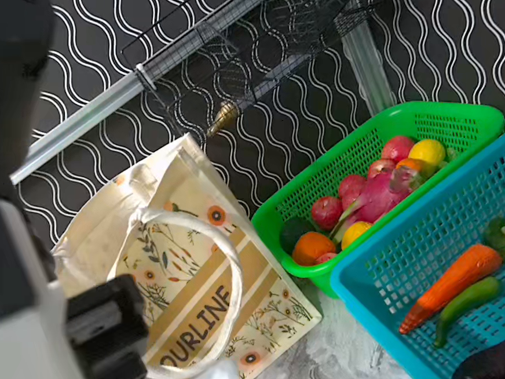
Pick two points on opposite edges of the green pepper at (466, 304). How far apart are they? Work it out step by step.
Actual span ≈ 9.0 cm
Edges: (436, 333), (495, 278)
Span in pixels = √((495 - 436)² + (333 - 278)²) = 81 px
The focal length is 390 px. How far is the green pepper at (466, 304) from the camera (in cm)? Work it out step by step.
Distance from the camera = focal length · actual span / span in pixels = 390 · 9.0 / 81 = 43.3 cm
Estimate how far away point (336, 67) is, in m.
0.739
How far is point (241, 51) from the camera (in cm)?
65.9
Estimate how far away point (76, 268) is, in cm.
49.4
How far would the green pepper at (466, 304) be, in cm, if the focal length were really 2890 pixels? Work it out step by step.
Distance from the camera = focal length · actual span / span in pixels = 2890 · 9.0 / 81 = 321.1 cm
